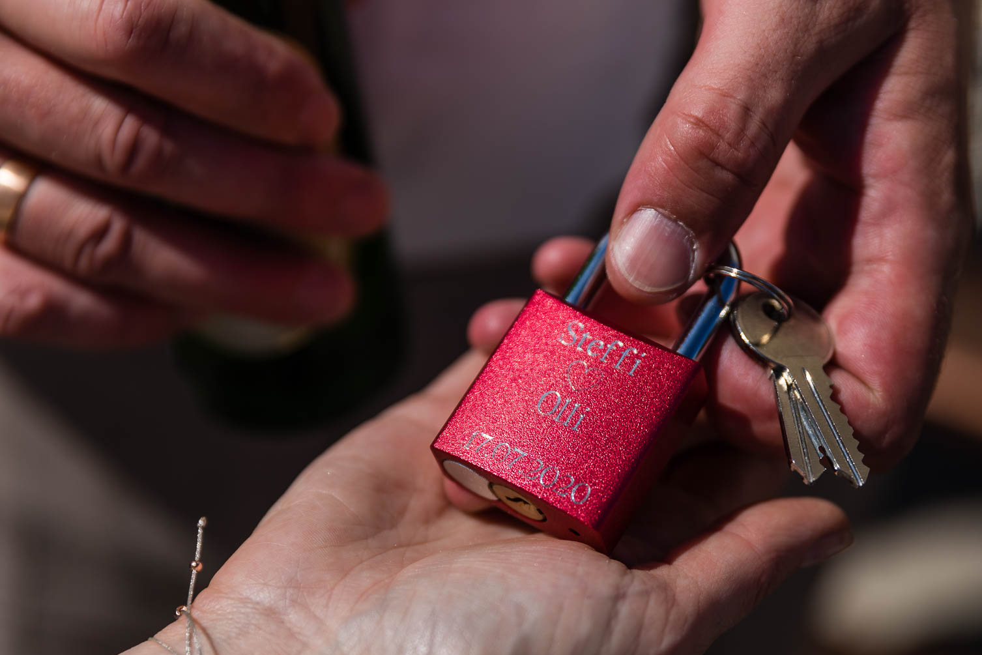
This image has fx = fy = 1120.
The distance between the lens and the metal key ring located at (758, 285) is 8.8 inches.
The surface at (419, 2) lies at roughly 11.9 inches from the camera.
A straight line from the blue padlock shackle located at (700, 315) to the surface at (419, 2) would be 5.4 inches long.
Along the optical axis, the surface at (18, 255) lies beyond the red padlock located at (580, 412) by 2.3 inches.
